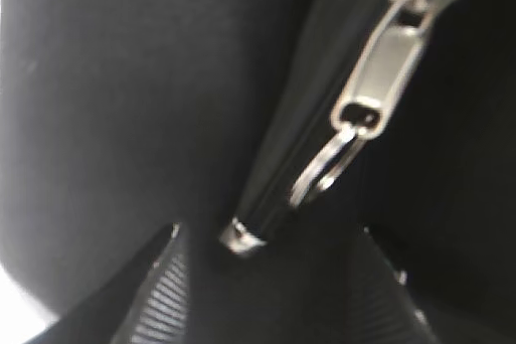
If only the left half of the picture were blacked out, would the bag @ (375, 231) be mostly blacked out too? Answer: no
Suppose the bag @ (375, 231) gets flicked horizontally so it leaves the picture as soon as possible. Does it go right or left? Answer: right
